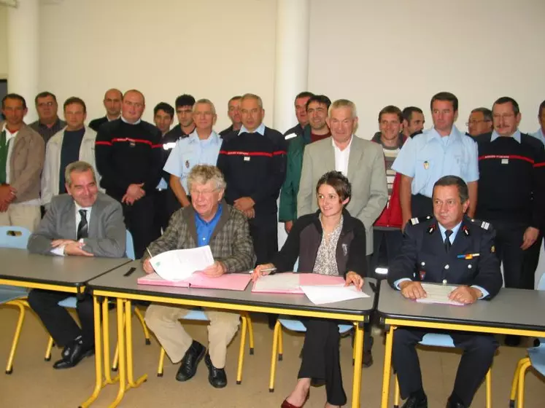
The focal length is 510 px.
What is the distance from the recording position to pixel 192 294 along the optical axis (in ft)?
8.17

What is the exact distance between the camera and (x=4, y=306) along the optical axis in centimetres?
443

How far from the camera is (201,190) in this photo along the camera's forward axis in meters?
3.04

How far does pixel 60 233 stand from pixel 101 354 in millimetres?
844

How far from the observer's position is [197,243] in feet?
10.3

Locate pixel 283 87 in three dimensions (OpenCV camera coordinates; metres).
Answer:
(0.12, -1.25, 5.47)

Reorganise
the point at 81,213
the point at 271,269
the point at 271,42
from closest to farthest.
the point at 271,269
the point at 81,213
the point at 271,42

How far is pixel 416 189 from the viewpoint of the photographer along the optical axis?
380 cm

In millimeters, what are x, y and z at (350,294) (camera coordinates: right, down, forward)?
(384, 447, 2520)

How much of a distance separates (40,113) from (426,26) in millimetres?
4122

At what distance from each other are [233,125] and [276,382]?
2.80m

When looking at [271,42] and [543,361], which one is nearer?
[543,361]

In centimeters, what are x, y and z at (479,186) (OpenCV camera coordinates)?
(157, -13, 389)

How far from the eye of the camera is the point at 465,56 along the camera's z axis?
5.46 m

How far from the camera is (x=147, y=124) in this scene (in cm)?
460

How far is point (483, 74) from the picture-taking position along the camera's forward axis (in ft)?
17.8

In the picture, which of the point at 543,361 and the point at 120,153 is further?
the point at 120,153

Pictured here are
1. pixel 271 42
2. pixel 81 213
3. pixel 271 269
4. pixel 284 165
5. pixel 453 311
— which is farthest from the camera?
pixel 271 42

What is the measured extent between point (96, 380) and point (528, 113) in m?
4.82

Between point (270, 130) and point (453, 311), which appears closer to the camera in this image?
point (453, 311)

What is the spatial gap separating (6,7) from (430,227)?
6.55 m

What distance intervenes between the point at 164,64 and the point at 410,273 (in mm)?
4699

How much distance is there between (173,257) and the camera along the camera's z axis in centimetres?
264
